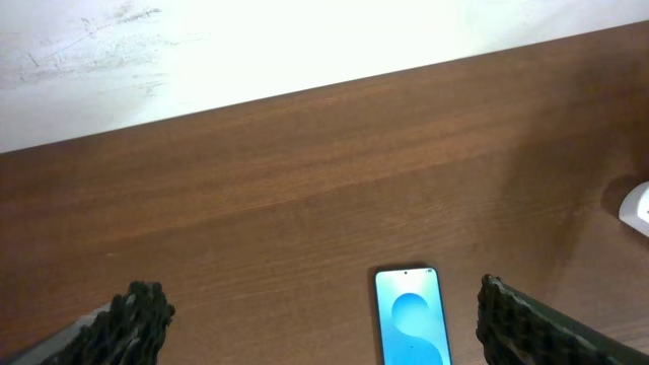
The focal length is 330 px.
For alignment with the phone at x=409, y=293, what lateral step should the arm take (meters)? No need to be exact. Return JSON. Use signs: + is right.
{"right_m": 0.10}

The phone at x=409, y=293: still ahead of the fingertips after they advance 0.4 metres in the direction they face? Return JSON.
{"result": false}

